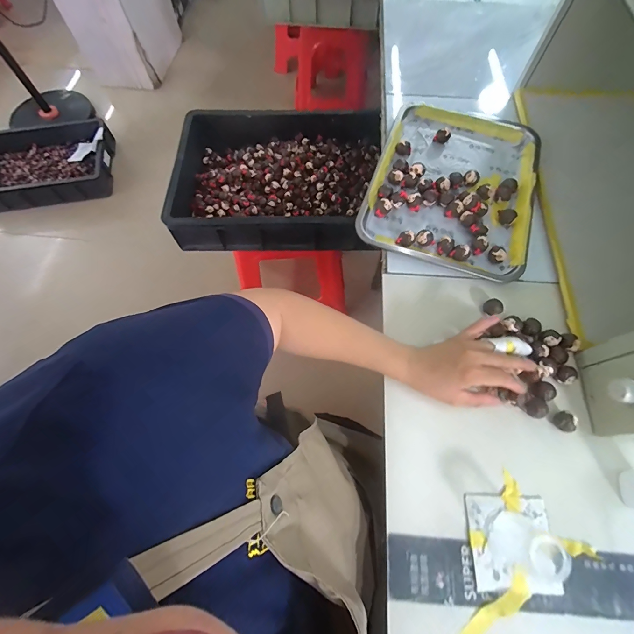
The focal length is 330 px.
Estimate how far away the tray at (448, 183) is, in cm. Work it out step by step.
Edges: (371, 178), (532, 217)
True size ≈ 28.7 cm
Apparent size = sqrt((532 - 371)^2 + (217 - 178)^2) = 166 px
Distance from the camera = focal length * true size / apparent size = 330 * 28.7 / 166 = 57.1 cm
